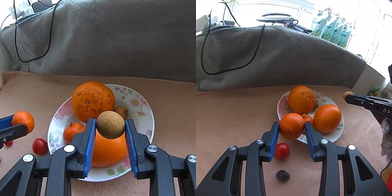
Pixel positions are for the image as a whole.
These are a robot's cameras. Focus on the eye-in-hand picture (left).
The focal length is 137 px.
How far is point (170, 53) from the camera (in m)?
0.214
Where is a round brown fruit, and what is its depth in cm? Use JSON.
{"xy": [110, 124], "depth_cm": 11.3}
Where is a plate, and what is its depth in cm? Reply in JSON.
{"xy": [141, 103], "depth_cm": 22.4}
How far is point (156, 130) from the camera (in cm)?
20.7
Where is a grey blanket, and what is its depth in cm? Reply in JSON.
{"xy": [141, 37], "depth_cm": 21.0}
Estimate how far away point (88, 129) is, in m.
0.102
